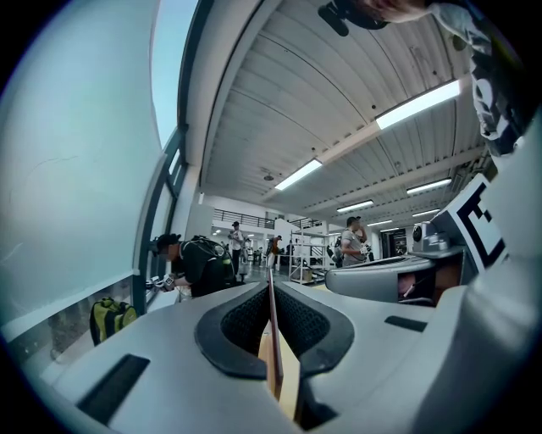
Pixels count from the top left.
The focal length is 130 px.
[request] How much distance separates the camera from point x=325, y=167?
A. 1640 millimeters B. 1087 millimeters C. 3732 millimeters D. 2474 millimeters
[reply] D. 2474 millimeters
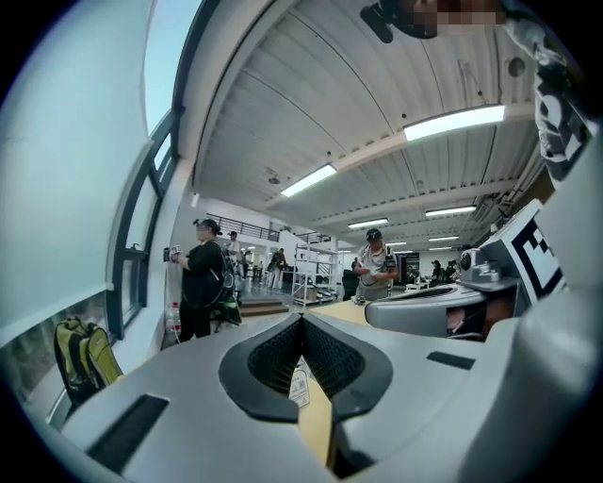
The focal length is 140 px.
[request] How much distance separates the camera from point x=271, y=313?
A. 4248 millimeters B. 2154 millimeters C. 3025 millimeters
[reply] C. 3025 millimeters
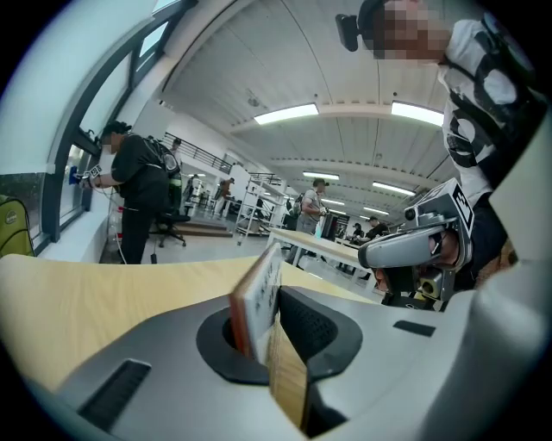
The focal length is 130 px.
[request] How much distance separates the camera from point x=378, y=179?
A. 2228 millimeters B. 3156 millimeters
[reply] B. 3156 millimeters
